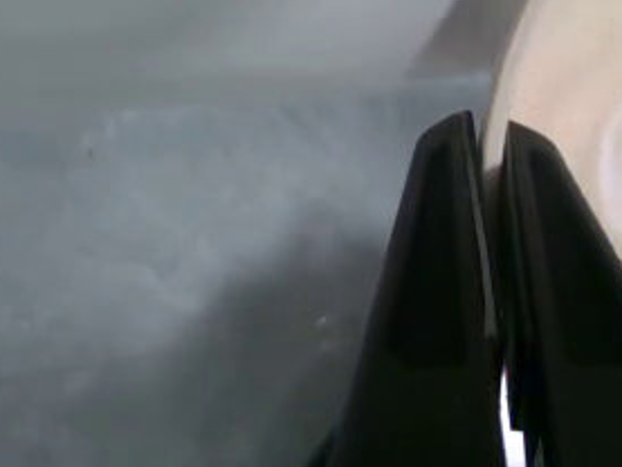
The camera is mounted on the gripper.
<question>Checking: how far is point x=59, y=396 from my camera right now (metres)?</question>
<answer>0.730 m.</answer>
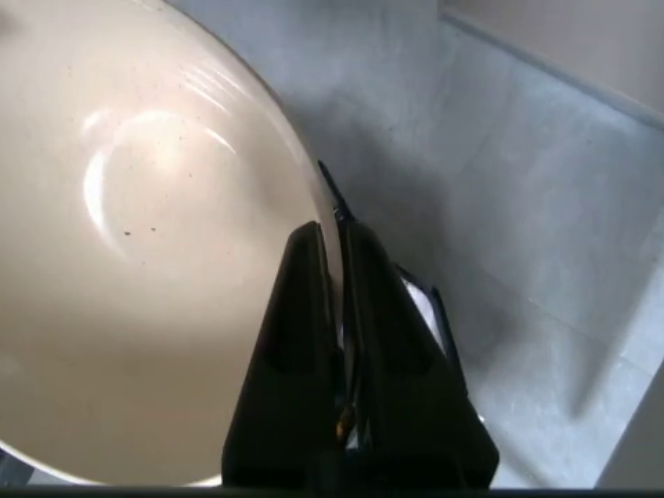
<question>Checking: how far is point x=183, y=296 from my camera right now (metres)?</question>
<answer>0.156 m.</answer>
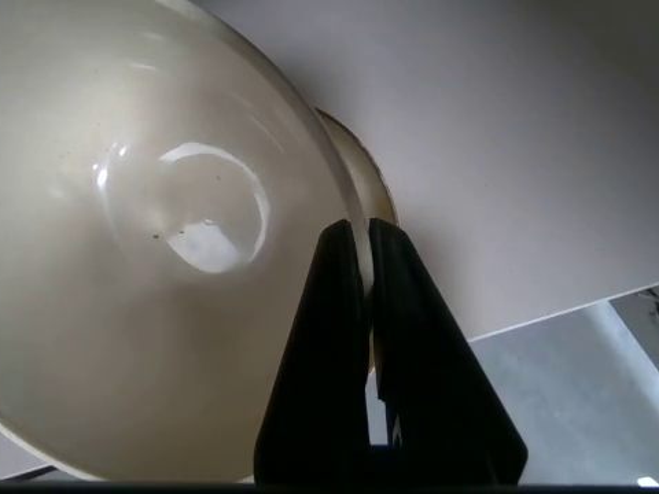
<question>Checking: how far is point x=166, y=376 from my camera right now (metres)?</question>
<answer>0.165 m.</answer>
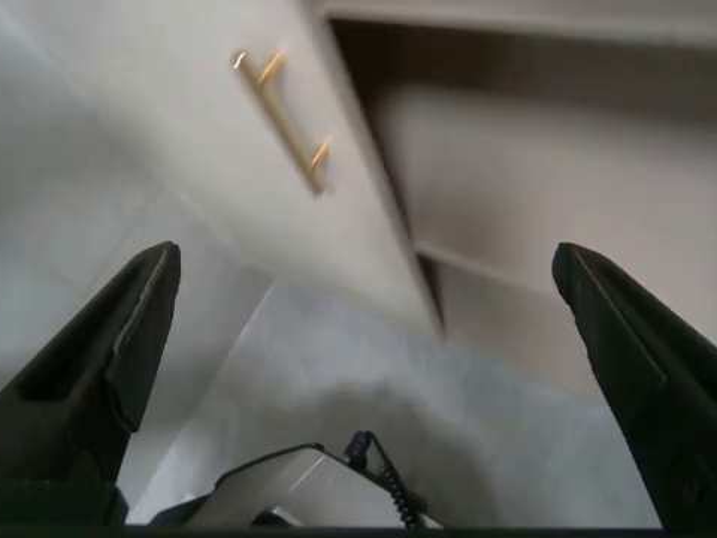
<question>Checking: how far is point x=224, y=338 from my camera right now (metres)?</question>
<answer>0.990 m.</answer>
